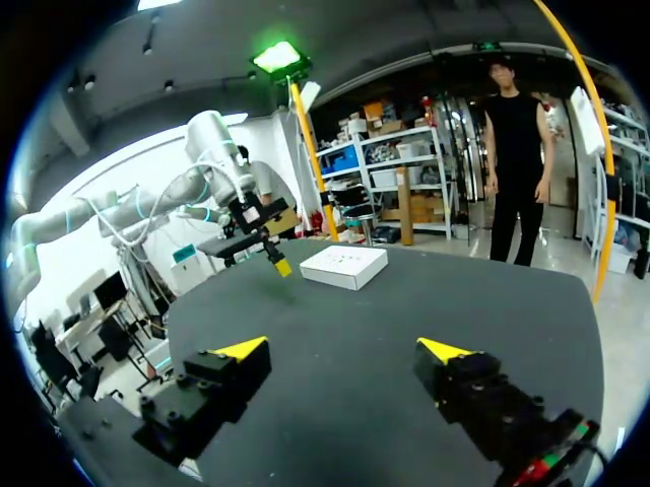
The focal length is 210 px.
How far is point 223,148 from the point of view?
34.8 cm

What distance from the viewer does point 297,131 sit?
11.265 ft

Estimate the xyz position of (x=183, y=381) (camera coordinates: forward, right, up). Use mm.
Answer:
(64, -69, -54)

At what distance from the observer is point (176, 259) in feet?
7.480

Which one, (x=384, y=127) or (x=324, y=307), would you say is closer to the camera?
(x=324, y=307)

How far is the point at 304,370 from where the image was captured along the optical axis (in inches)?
11.72

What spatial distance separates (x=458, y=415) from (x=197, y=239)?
3526mm

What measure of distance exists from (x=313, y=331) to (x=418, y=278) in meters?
0.262

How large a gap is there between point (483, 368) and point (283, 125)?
4.215m

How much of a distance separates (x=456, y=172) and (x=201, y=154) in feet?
9.576

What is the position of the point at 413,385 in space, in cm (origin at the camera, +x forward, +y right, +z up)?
(23.1, 9.7, -16.2)

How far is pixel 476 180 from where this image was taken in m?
3.337

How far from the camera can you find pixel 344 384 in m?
0.261

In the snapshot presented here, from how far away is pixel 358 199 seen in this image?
5.928 ft

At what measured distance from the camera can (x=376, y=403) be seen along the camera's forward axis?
220 mm

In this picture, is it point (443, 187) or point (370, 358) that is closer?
point (370, 358)

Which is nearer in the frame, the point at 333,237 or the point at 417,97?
the point at 333,237
